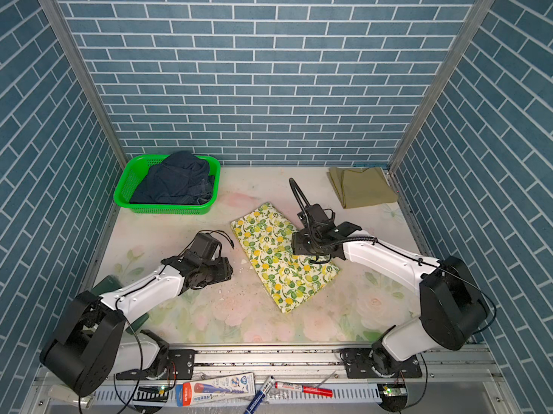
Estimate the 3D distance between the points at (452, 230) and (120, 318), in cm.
99.4
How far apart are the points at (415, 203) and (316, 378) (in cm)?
76.9
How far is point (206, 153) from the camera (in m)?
1.23
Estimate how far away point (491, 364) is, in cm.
77.1
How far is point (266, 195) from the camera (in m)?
1.15
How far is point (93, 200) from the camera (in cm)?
101.9
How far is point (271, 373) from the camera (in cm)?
74.2
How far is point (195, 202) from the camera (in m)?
1.02
